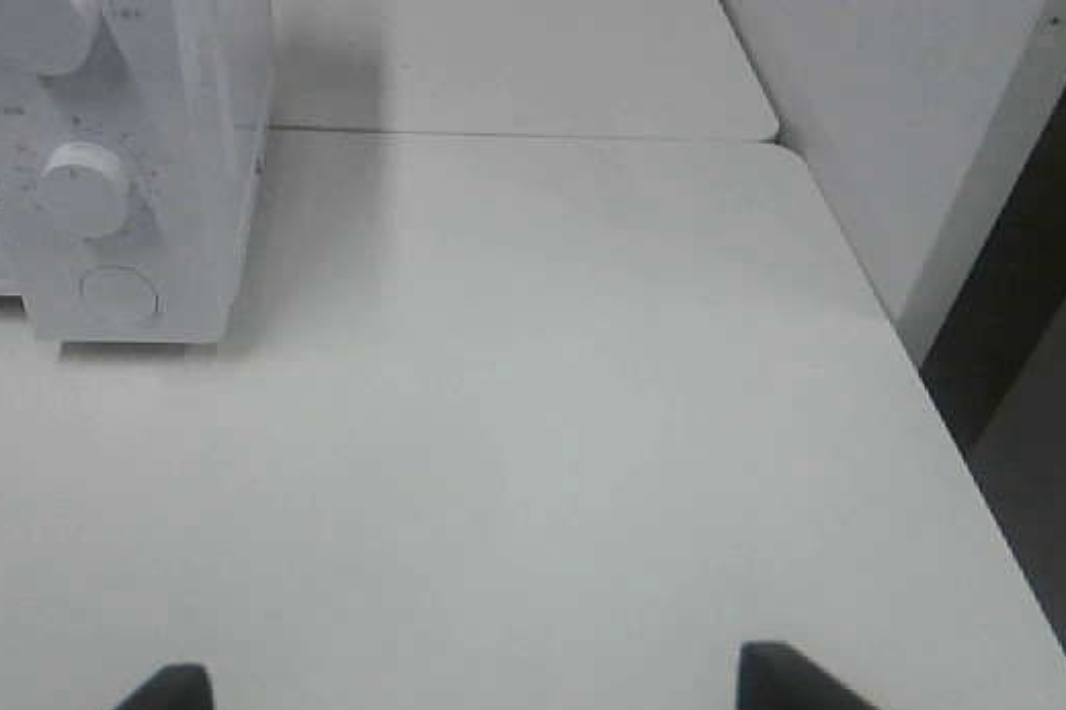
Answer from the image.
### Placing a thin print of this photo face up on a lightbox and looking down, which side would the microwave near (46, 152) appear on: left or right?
left

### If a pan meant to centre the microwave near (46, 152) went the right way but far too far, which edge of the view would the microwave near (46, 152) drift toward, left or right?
right

